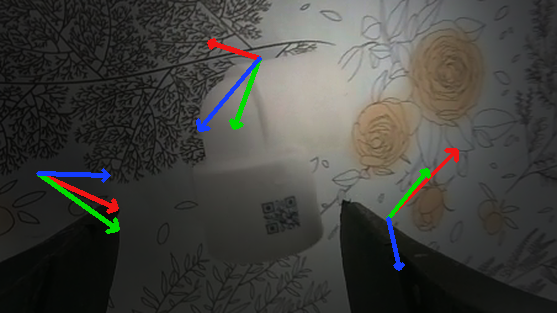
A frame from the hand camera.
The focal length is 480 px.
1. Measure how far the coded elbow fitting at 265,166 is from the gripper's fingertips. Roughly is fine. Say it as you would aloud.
one inch
